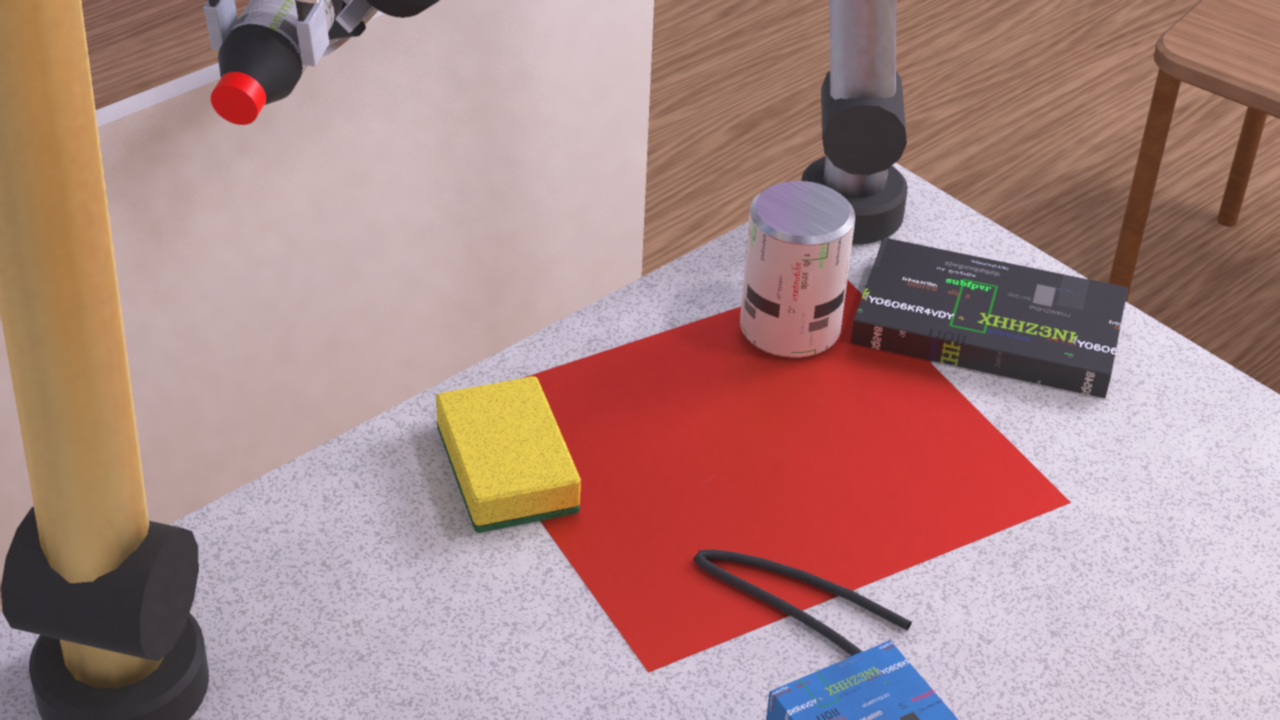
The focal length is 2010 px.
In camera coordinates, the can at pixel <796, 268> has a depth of 1.40 metres.
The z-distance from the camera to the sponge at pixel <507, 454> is 1.32 metres.
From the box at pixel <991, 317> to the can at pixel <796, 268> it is 0.16 metres.
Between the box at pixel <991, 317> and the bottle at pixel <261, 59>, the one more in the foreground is the bottle.
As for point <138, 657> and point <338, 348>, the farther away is point <338, 348>.
